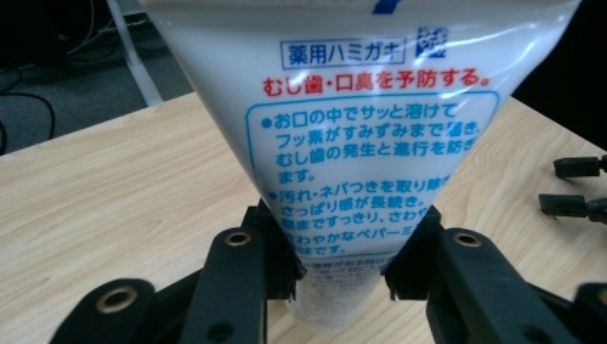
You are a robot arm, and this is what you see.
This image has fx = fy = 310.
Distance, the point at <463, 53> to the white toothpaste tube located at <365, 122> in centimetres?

1.7 centimetres

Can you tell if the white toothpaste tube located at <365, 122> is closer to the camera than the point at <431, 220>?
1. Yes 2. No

1

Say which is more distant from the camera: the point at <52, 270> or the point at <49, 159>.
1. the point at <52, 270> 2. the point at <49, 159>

2

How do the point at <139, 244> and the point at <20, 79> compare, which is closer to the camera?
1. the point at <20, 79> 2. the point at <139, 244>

2

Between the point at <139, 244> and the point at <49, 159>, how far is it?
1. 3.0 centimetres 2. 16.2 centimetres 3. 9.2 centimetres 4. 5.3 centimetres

2

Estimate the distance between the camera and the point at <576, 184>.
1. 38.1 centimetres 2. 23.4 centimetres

1

